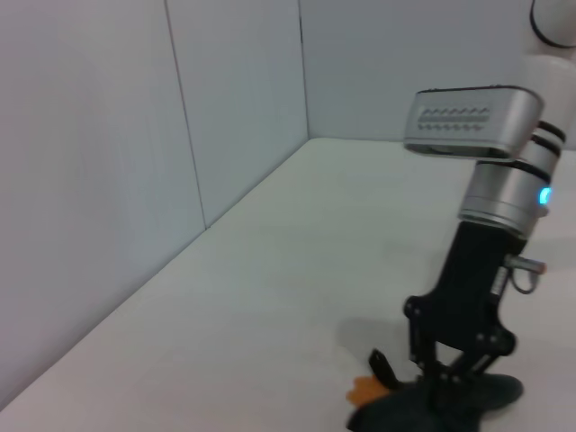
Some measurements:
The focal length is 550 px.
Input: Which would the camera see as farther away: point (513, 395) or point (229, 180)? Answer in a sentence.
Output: Point (229, 180) is farther.
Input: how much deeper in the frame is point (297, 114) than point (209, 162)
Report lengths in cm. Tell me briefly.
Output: About 24.9 centimetres.
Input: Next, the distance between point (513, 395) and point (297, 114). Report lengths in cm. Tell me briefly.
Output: roughly 67.4 centimetres
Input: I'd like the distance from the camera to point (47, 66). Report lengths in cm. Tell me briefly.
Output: 50.2 centimetres.
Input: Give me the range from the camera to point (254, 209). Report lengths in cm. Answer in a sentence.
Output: I'd estimate 82.5 centimetres.
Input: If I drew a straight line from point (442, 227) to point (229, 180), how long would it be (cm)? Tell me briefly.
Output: Best guess: 31.3 centimetres.
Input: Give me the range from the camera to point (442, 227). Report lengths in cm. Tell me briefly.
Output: Estimated at 72.8 centimetres.
